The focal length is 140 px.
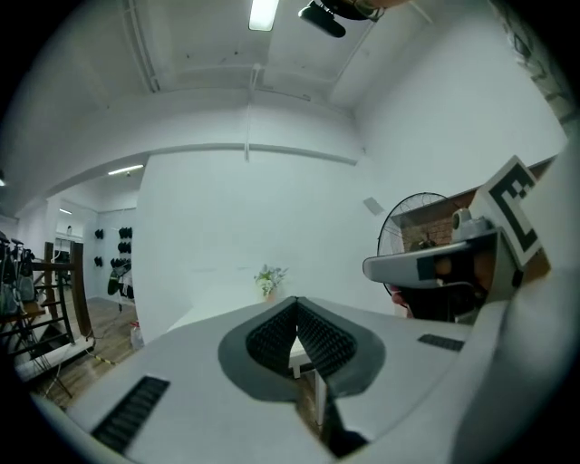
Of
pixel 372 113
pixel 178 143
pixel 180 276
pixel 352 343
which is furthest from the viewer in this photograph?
pixel 372 113

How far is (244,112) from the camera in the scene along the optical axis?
119.9cm

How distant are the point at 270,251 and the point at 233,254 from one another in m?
0.293

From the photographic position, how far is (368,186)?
4.732ft

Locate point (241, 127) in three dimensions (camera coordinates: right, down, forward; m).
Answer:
(-0.511, -1.066, 1.158)

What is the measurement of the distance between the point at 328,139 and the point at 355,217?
0.983 m

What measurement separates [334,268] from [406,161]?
4.252 feet

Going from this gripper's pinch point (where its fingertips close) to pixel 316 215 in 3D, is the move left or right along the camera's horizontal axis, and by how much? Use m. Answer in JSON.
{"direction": "right", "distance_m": 0.227}

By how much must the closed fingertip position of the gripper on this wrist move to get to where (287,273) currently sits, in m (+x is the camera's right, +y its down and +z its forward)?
(-0.038, 0.291, 0.977)

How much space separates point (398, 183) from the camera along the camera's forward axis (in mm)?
1159

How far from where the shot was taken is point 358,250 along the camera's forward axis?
130.3cm

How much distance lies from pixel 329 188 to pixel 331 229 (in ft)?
1.412

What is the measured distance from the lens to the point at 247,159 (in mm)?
1174

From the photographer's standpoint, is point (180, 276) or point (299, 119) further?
point (299, 119)

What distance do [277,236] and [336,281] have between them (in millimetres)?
678

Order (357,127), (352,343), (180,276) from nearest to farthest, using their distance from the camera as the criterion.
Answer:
(352,343) < (180,276) < (357,127)

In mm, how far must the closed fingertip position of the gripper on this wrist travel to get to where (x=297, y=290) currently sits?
1066

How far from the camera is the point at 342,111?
5.247 feet

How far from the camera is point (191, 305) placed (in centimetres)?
84.8

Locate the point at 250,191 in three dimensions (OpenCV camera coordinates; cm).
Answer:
(-35.2, -34.1, 112.9)

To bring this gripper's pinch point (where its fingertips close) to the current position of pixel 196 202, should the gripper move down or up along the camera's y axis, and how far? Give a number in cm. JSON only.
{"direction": "up", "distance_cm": 29.2}

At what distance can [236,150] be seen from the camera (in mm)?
1163

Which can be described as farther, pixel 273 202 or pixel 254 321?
pixel 273 202

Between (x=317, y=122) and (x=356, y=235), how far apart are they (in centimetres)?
143.7

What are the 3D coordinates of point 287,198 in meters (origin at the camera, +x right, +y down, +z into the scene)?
(-0.033, -0.298, 1.207)

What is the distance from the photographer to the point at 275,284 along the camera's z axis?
32.67 inches

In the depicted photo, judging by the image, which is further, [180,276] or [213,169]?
[213,169]
